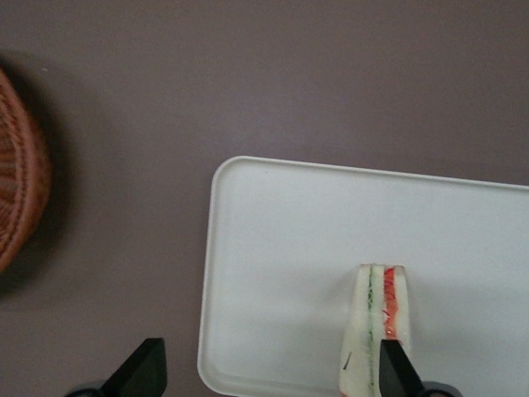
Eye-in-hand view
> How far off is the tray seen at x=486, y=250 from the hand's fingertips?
Approximately 29.8 cm
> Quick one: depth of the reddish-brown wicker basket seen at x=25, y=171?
Approximately 35.1 cm
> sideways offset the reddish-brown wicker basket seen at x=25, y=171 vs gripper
25.6 cm left
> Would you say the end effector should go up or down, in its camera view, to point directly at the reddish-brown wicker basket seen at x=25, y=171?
Up
